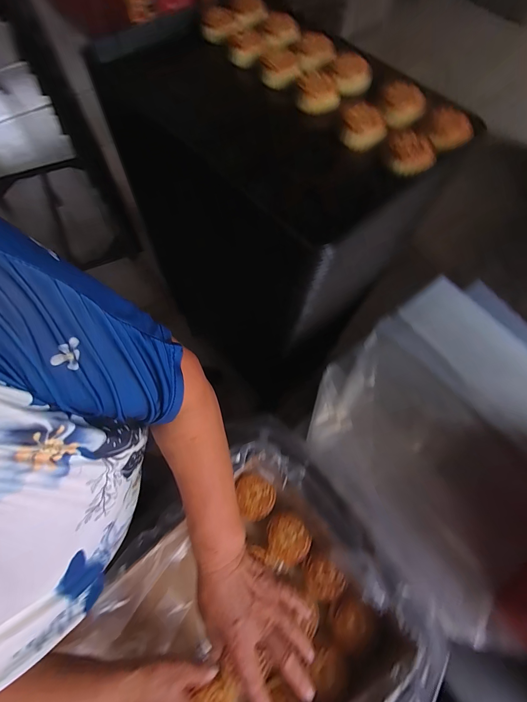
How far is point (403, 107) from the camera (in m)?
0.472
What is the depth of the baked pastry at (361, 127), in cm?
47.2
